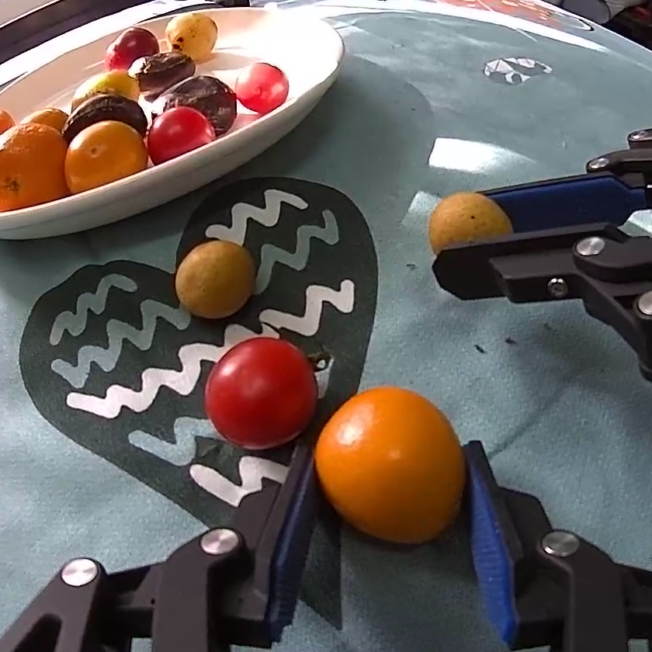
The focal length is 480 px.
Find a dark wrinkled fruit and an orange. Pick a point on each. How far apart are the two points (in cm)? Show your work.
Dark wrinkled fruit: pixel (209, 95), depth ≈ 20.0 cm
Orange: pixel (390, 463), depth ≈ 10.1 cm
Offset across the image ≈ 16.7 cm
Depth offset = 20.0 - 10.1 = 9.9 cm
Total distance = √(offset across the image² + depth offset²) = √(16.7² + 9.9²) = 19.4 cm
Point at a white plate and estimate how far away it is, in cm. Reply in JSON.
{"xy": [291, 39], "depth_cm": 27.2}
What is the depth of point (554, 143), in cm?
22.9
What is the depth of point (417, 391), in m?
0.146
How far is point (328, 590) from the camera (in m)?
0.107
